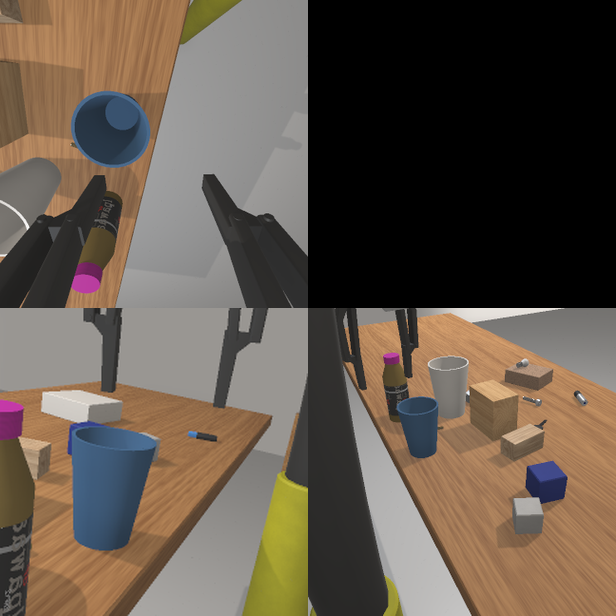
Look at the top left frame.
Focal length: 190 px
- Which direction along the image's vertical axis must the gripper shift to point at the bottle at pixel (99, 245)? Format: JSON
- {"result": "down"}
- How much left-right adjustment before the fingers are lined up with the cup at pixel (110, 129) (cm)? Format: JSON Count right as positive.
- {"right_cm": -5.5}
- Please estimate how far the cup at pixel (110, 129) lies ahead of the gripper tips along its pointing axis. Use cm. Format: JSON
- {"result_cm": 11.6}
- How much left-right adjustment before the fingers are lined up with the bottle at pixel (99, 245) (cm)? Format: JSON Positive means right.
- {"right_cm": -6.0}
- Using the camera on my hand, how far up or down is the cup at pixel (110, 129) from where I point (cm)? Format: JSON Count up as positive.
- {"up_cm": 0.8}
